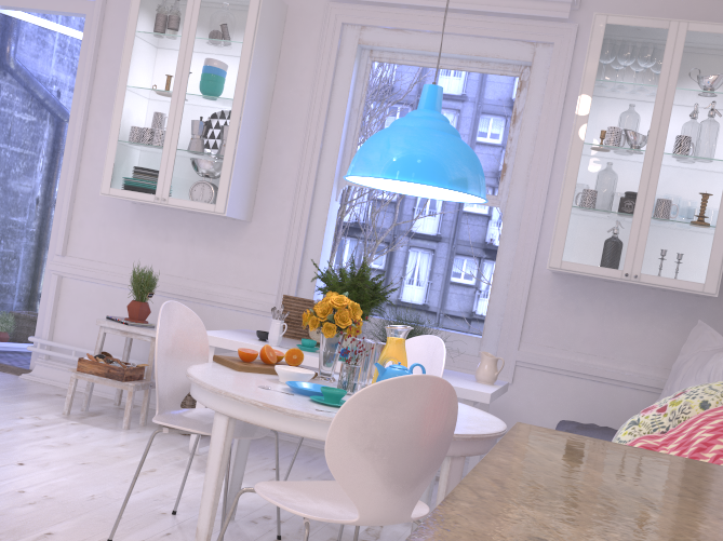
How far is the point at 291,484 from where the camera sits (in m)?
2.70

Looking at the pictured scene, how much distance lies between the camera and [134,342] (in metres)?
5.95

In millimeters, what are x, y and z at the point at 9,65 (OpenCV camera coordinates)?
(-2487, -1449, 6721)

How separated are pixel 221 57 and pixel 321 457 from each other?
2322mm

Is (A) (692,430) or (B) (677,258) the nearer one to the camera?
(A) (692,430)

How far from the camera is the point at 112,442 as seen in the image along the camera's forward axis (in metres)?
4.74

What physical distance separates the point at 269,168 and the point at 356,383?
8.67 feet

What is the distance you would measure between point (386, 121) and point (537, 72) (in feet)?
3.01

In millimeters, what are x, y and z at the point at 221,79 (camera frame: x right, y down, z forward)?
(-797, -1081, 5439)

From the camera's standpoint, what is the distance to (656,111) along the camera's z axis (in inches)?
190

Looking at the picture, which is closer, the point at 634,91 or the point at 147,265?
the point at 634,91

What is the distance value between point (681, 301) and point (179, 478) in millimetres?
2760

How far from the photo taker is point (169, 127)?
551cm

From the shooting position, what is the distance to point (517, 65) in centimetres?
554

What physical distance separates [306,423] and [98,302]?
353cm

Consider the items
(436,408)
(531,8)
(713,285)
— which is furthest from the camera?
(531,8)

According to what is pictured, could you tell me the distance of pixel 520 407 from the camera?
17.5 ft

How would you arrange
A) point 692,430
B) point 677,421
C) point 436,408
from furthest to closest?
point 677,421
point 692,430
point 436,408

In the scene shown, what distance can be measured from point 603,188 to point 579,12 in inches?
43.1

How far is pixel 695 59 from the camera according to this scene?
479cm

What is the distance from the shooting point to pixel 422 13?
5.55 m

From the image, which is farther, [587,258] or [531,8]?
[531,8]

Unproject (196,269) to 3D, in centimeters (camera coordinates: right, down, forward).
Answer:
(-102, -1, 586)
